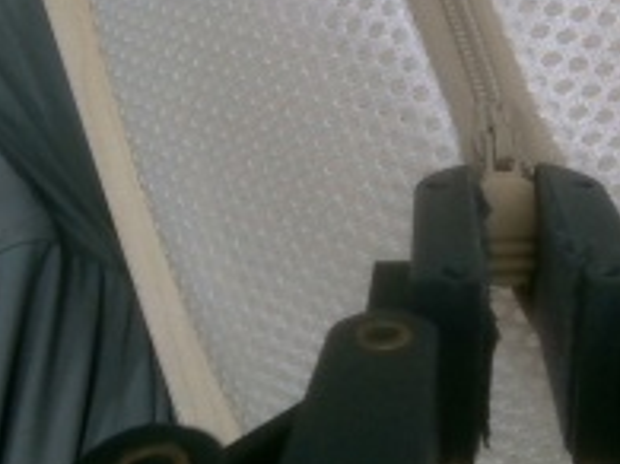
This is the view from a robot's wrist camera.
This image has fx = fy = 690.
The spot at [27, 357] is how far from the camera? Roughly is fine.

24 centimeters.

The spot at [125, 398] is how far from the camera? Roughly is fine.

25 centimeters.

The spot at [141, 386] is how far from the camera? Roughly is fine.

25 centimeters.

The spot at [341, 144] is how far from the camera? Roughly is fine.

11 centimeters.

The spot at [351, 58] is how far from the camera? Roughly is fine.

11 centimeters.

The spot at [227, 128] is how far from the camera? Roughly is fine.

13 centimeters.

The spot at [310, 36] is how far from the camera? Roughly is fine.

12 centimeters.

